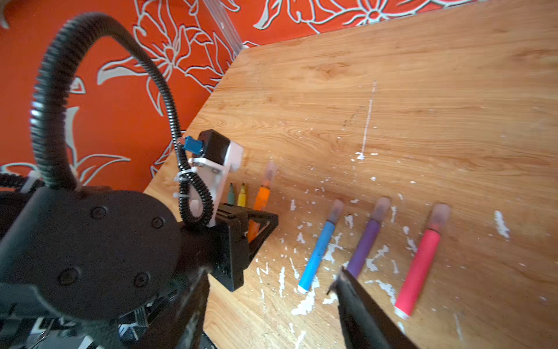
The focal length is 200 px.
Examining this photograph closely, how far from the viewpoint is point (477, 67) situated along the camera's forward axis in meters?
0.31

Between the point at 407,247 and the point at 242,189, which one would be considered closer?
the point at 407,247

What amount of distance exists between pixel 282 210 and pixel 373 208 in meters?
0.14

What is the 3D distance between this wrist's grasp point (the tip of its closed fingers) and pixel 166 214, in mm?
76

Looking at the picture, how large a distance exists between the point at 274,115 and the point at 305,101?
0.08 meters

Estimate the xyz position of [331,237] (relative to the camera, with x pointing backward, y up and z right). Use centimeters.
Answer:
(-29.2, -9.5, 8.8)

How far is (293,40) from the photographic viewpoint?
629 mm

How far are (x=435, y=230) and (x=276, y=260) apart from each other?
0.21 m

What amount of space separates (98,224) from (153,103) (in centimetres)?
62.5

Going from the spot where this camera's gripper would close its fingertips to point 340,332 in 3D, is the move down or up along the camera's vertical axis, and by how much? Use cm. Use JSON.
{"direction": "down", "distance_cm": 13.4}

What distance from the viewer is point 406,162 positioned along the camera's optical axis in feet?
0.97

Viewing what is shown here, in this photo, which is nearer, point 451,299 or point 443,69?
point 451,299

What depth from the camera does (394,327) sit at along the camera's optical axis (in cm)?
6.1

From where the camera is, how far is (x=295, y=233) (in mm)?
319

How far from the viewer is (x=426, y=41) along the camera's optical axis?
38.6 cm

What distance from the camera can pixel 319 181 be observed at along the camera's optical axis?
346 mm

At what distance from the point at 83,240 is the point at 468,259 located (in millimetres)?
338

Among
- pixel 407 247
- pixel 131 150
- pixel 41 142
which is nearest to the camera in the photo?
pixel 41 142

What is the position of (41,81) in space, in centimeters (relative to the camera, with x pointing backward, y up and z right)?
(-7.6, 3.2, -9.0)

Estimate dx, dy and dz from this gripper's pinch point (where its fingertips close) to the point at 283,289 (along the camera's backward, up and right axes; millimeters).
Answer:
(-192, -115, 17)

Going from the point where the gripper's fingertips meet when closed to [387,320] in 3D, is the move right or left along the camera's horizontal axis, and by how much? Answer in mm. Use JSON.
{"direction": "right", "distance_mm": 39}

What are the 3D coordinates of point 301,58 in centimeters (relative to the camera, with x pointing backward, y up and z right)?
(-55.7, 29.5, 8.3)

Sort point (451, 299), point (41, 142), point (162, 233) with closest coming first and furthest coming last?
1. point (41, 142)
2. point (162, 233)
3. point (451, 299)

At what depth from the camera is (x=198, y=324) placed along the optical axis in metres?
0.08

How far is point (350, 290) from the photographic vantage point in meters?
0.08

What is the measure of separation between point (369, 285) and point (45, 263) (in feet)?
0.95

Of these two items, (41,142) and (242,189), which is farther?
(242,189)
